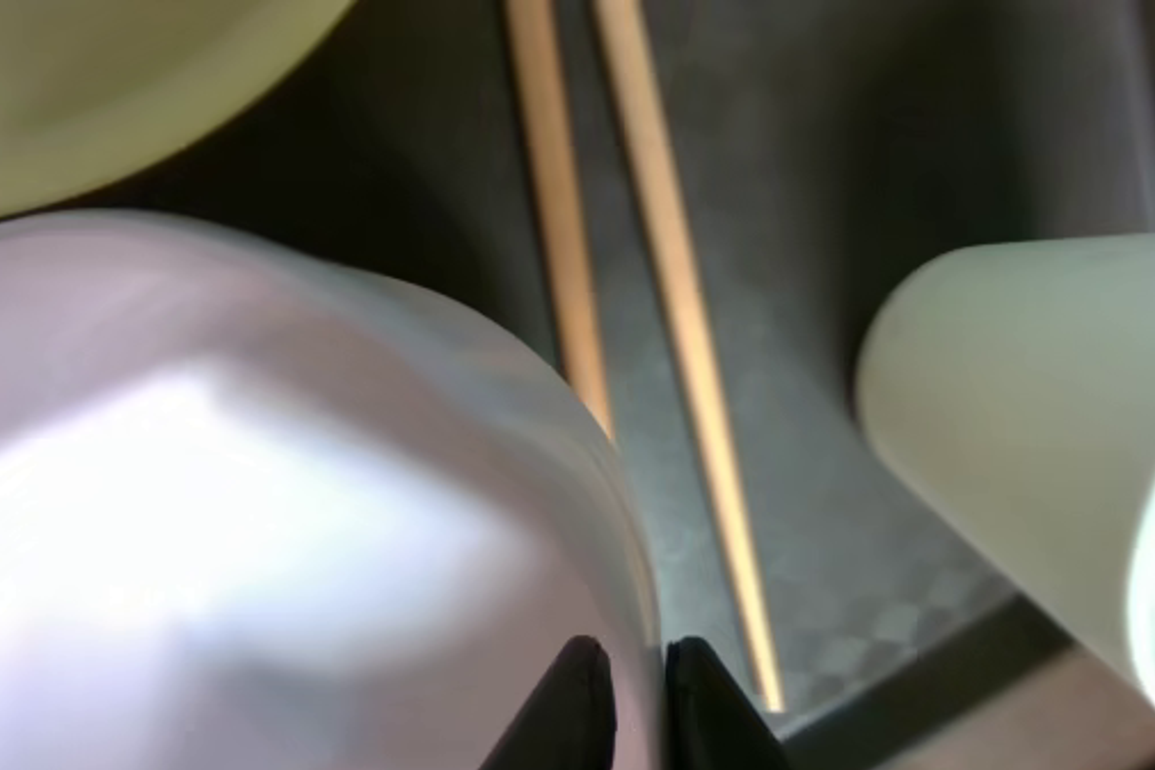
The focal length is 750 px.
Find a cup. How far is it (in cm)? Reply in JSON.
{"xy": [1110, 378], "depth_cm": 10.1}
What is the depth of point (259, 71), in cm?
10.9
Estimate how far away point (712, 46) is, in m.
0.141
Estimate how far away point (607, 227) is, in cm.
14.5
